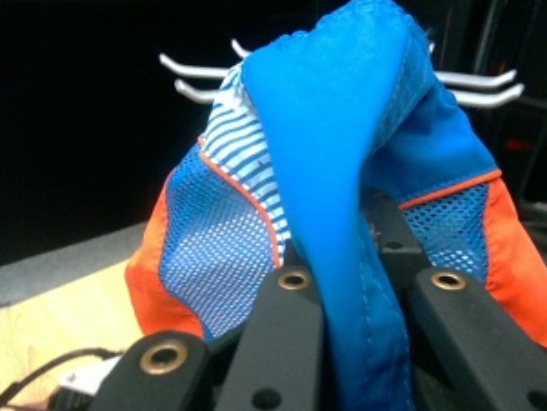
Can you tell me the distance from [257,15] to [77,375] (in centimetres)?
156.0

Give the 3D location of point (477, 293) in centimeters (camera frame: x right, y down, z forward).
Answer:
(3.5, 1.5, 6.5)

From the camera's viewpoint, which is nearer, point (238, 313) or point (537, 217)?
point (238, 313)

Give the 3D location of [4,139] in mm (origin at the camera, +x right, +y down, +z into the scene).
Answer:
(-839, -209, 1309)

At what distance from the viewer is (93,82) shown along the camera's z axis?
4.530 ft

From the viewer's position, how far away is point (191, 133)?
169.8cm

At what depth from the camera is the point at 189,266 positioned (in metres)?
0.124

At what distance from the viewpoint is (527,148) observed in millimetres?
1844

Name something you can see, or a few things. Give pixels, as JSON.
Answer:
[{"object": "rack", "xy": [197, 70]}]

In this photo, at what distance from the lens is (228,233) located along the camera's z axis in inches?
4.69

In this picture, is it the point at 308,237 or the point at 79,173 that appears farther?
the point at 79,173

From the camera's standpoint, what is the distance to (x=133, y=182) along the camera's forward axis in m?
1.651

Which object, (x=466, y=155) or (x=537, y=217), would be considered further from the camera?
(x=537, y=217)

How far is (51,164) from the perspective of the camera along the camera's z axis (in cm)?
143.1

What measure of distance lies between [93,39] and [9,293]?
905 millimetres

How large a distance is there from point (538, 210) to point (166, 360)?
7.804 feet

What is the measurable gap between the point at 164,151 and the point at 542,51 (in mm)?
1764

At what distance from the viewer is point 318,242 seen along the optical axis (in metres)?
0.076
